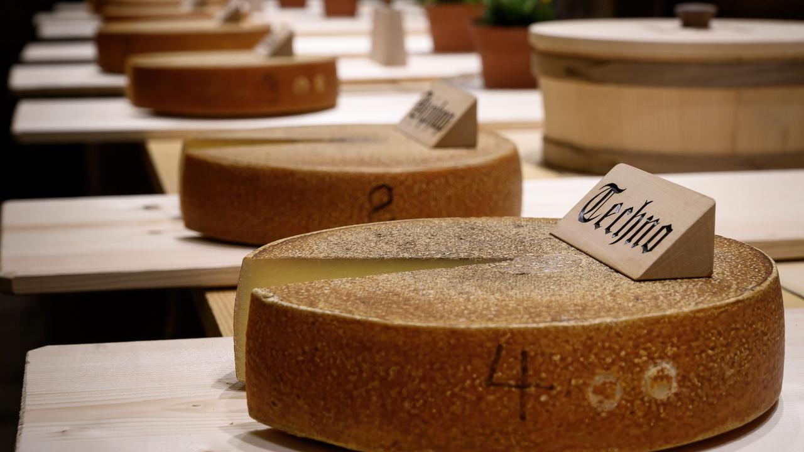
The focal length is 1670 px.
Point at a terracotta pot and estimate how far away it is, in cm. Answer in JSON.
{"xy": [504, 56], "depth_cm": 264.3}
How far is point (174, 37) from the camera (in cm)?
263.8
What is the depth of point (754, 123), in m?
1.935
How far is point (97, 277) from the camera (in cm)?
160.8
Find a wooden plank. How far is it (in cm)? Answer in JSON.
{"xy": [152, 125], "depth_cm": 223.8}
